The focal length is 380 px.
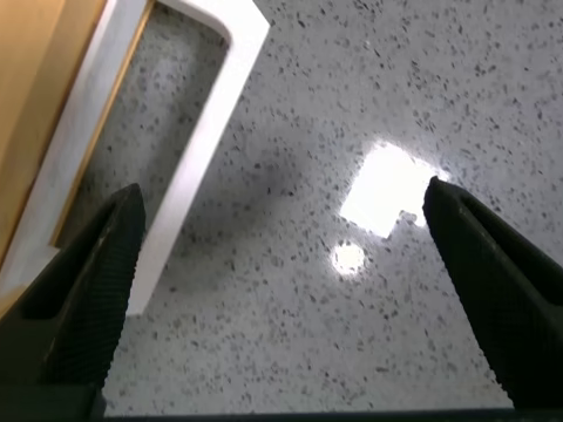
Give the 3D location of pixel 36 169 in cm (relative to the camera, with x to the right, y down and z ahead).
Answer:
(-9.0, -1.5, 13.2)

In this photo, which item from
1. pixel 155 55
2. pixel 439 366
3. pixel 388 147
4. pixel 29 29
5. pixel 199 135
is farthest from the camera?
pixel 439 366

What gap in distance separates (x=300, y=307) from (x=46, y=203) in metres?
0.14

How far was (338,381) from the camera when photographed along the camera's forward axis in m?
0.22

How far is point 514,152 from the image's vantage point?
21.7 centimetres

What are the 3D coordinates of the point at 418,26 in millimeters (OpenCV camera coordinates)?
(71, -96, 201)

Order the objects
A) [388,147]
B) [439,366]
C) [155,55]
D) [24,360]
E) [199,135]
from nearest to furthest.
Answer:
[24,360] < [199,135] < [155,55] < [388,147] < [439,366]

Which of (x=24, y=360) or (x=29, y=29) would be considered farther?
(x=29, y=29)

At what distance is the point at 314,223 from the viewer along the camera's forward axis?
208mm

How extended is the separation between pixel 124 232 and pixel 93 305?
0.02 m

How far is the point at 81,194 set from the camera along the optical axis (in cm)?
18.8

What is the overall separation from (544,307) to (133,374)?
0.655ft

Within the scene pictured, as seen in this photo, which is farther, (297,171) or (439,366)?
(439,366)

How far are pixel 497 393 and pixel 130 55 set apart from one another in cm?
28.2

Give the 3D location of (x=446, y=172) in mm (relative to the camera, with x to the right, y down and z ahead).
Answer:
(90, -21, 214)

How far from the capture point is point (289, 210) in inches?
8.06

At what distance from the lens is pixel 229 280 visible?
206mm

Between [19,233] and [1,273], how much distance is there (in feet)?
0.06

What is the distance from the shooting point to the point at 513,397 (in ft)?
0.28

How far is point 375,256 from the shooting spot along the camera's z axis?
0.705 feet

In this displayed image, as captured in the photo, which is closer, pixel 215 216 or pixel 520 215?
pixel 215 216

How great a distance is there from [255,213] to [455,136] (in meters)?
0.12

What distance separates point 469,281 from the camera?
3.96 inches
